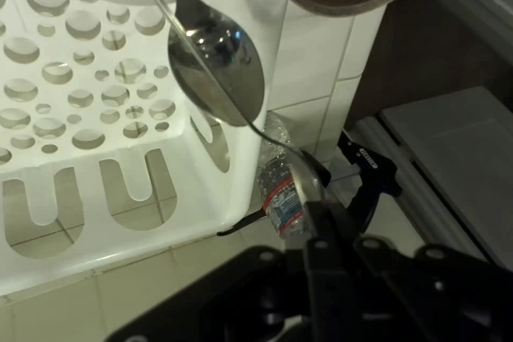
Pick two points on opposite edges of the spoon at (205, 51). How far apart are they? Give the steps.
Real size ≈ 3.8 cm
Edges: (169, 62), (250, 38)
Size in the image = sqrt((250 - 169)^2 + (62 - 38)^2) = 84 px
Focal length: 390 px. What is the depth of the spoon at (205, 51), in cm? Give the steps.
Distance = focal length * real size / size in the image = 390 * 3.8 / 84 = 17.6 cm
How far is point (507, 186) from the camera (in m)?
2.136
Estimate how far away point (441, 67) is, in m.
2.224
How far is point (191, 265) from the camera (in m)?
0.609
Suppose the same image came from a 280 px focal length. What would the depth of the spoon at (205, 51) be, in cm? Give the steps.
Distance = focal length * real size / size in the image = 280 * 3.8 / 84 = 12.7 cm
